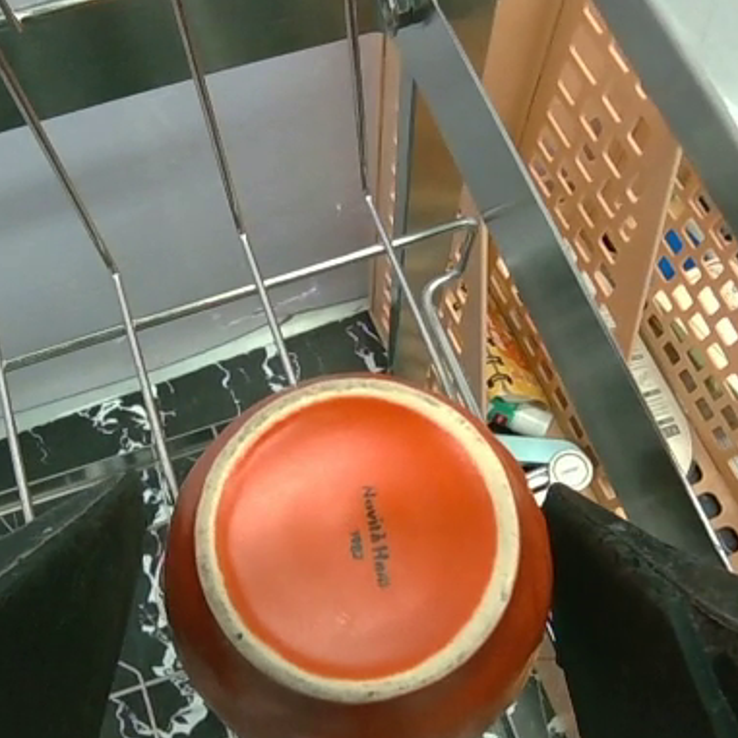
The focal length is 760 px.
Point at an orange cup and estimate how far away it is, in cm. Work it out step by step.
Pixel: (357, 549)
Edges: (209, 705), (532, 498)
Size in pixels = √((532 - 209)² + (705 - 498)²) = 384 px
Real size ≈ 5.5 cm
Distance = focal length · real size / size in pixels = 760 · 5.5 / 384 = 10.9 cm
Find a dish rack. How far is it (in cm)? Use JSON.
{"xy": [430, 200], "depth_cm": 23.7}
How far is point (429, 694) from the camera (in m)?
0.10
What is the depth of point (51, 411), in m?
0.50
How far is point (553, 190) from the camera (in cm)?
38.3
